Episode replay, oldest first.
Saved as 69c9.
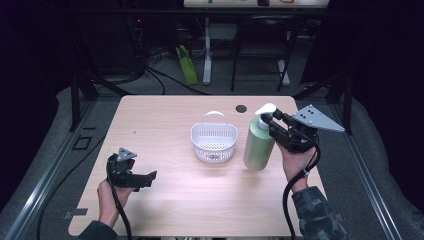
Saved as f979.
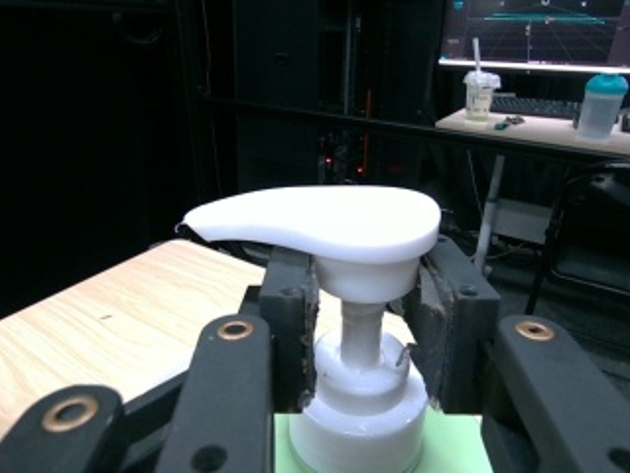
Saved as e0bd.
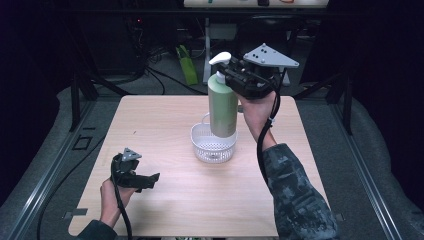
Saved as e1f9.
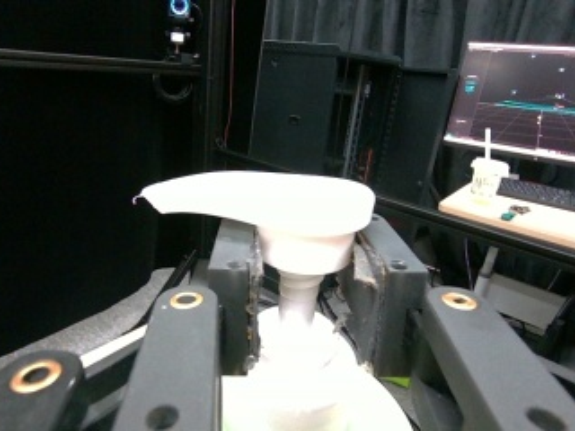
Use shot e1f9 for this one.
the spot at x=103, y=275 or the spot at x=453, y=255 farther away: the spot at x=453, y=255
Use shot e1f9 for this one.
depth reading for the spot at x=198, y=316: 7 cm
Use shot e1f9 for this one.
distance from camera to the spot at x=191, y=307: 7 cm
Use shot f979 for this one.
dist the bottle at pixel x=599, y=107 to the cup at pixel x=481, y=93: 31 cm
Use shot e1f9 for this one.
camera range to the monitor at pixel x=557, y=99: 127 cm
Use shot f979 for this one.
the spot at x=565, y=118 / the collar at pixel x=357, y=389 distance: 143 cm
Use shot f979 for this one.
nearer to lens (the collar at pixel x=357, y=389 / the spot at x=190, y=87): the collar at pixel x=357, y=389
